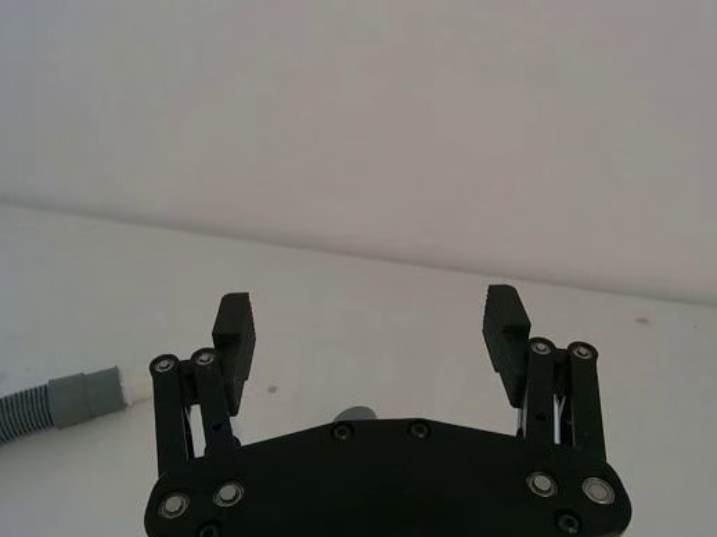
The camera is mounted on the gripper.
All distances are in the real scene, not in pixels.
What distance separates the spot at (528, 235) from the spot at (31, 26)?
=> 0.442 m.
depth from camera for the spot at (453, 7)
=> 0.362 m.
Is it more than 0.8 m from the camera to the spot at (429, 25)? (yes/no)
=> No.
